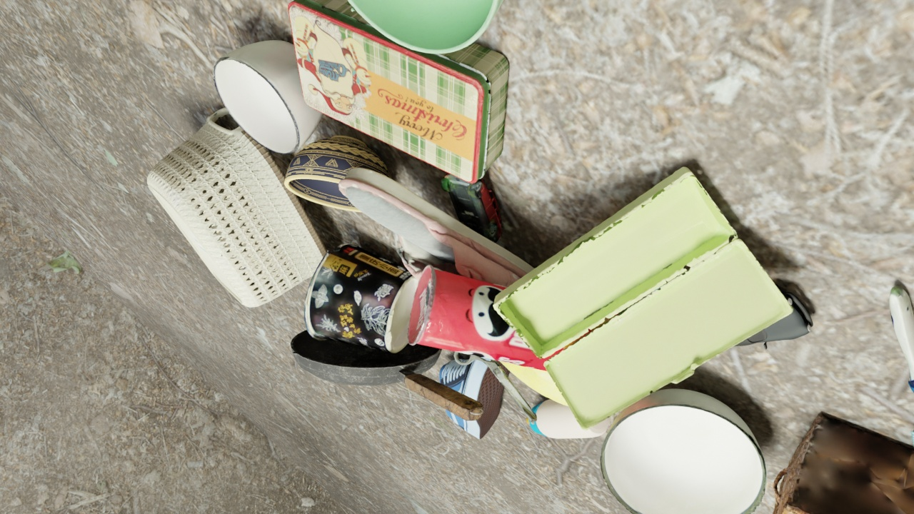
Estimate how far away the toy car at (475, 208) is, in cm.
63.7
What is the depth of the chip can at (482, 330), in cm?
60.2
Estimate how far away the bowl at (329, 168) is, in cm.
70.1
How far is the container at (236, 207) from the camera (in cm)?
86.2
